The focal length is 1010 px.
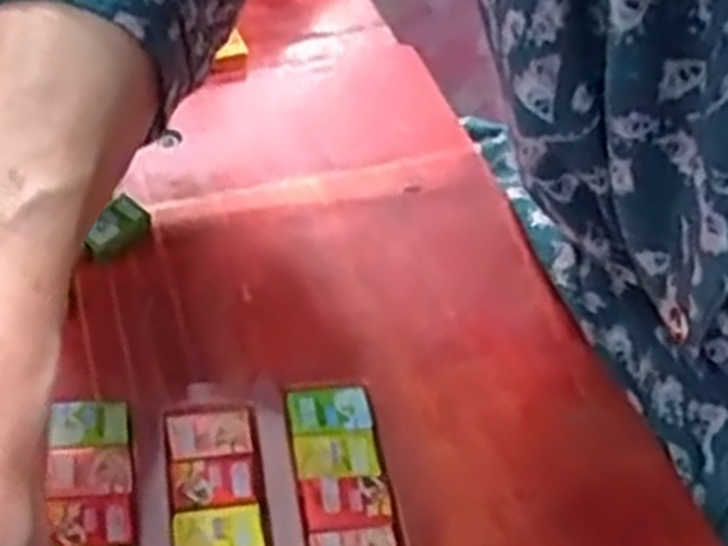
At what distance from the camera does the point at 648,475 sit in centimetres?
32.6

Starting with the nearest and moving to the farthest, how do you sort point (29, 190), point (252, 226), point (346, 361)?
point (29, 190), point (346, 361), point (252, 226)

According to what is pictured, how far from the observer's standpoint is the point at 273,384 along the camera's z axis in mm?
326

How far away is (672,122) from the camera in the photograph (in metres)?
0.282

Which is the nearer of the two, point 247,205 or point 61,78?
point 61,78

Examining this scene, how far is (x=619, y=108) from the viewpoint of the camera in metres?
0.278

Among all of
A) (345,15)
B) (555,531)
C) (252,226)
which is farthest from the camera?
(345,15)

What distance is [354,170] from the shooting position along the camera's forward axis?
0.401 metres

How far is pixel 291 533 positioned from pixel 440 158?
18.0 cm

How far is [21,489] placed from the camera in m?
0.200

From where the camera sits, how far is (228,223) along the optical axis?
14.93 inches

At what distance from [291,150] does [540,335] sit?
12.8cm

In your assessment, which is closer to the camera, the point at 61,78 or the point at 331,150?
the point at 61,78

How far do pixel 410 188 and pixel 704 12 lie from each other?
0.506ft

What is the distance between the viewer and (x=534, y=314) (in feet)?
1.195

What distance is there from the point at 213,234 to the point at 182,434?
94 millimetres

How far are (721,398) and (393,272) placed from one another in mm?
119

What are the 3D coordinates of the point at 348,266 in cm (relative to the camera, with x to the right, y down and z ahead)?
(-0.6, -0.2, 37.1)

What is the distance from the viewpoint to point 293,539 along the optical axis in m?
0.286

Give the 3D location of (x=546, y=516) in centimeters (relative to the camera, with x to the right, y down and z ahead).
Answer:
(5.6, 7.4, 30.9)

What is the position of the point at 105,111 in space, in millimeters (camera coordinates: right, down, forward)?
(-68, -42, 267)

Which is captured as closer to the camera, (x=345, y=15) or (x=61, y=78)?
(x=61, y=78)

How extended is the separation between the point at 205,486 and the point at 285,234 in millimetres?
115
